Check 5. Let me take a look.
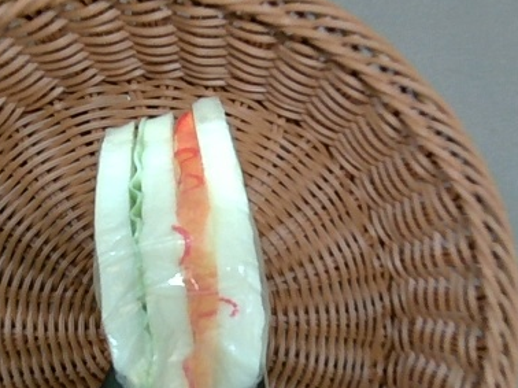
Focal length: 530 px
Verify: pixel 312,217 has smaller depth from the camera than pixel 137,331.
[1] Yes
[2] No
[2] No
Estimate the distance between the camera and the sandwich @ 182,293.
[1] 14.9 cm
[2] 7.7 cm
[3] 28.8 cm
[1] 14.9 cm
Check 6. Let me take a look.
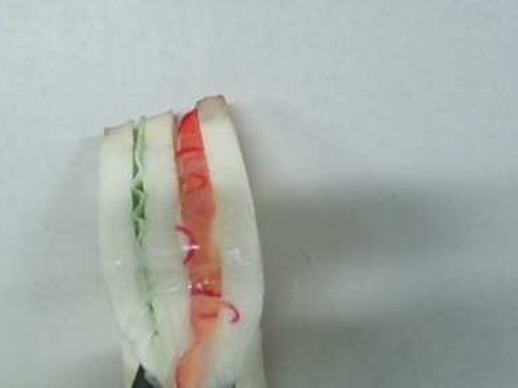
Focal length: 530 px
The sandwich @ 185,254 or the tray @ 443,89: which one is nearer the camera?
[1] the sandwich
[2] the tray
[1] the sandwich
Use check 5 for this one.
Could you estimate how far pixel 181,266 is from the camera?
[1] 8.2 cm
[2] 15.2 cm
[2] 15.2 cm
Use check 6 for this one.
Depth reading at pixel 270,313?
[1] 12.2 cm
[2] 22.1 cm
[2] 22.1 cm
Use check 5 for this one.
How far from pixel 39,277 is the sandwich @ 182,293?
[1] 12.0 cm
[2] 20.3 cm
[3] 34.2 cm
[1] 12.0 cm
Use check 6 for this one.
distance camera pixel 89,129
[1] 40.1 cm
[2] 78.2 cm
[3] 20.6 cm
[3] 20.6 cm
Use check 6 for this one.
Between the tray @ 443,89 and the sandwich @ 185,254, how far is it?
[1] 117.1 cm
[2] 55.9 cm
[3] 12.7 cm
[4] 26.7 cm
[3] 12.7 cm
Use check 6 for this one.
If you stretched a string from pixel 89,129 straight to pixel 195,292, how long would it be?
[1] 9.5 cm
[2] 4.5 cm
[1] 9.5 cm
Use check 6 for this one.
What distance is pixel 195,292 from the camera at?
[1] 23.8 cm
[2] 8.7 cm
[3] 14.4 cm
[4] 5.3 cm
[3] 14.4 cm
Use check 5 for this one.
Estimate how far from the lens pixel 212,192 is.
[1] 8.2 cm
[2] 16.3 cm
[2] 16.3 cm
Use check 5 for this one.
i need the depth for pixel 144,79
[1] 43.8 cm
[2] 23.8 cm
[2] 23.8 cm
